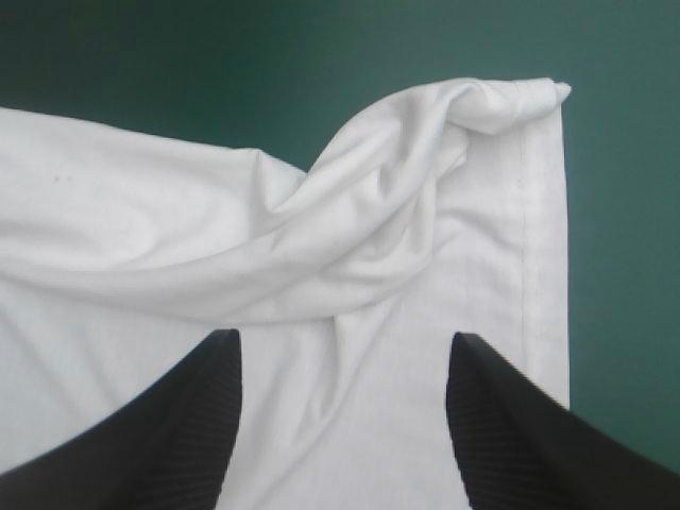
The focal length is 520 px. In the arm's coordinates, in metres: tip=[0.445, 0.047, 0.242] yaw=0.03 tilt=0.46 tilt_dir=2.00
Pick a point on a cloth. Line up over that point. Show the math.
Cloth: pixel (421, 233)
Where the gripper would land: (395, 307)
Offset right in the picture ≈ 0.013 m
Offset up in the picture ≈ 0.041 m
Picture right, in the arm's axes = (cos(yaw), sin(yaw)) = (cos(0.03), sin(0.03)) = (1.000, 0.030)
Picture up, in the arm's axes = (-sin(yaw), cos(yaw)) = (-0.030, 1.000)
Move = offset right × picture right + offset up × picture up = 0.013 × (1.000, 0.030) + 0.041 × (-0.030, 1.000) = (0.012, 0.041) m
New position = tip + move = (0.445, 0.047) + (0.012, 0.041) = (0.457, 0.088) m
Length of the move = √(0.012² + 0.041²) = 0.043 m
Lined up to begin with (within 0.02 m)? 0.043 ≥ 0.02, so no
